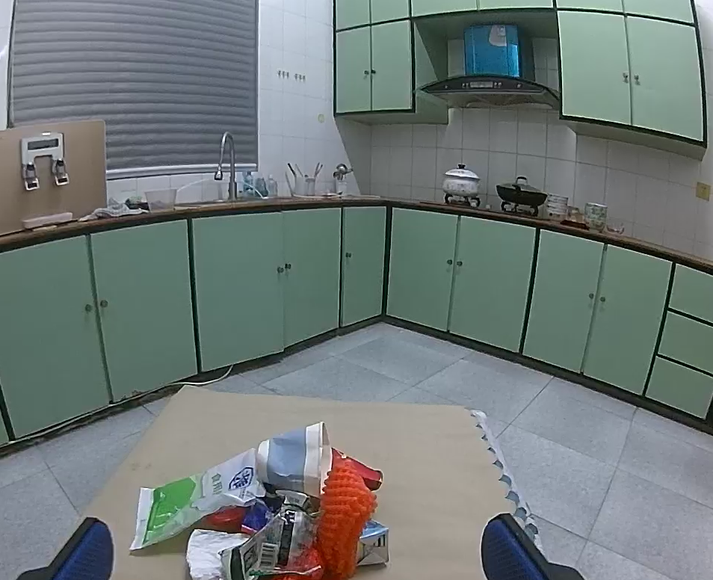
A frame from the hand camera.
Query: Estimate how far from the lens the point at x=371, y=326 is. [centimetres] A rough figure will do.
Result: Depth: 283 cm.
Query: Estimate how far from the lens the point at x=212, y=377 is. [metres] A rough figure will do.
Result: Looks like 1.96 m.
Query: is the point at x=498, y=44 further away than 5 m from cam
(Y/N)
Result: N
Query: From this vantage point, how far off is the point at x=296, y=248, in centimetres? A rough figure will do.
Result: Close to 222 cm.
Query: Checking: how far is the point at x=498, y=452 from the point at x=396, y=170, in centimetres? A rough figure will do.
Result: roughly 284 cm
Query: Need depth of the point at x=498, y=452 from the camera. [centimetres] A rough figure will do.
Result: That's 65 cm.
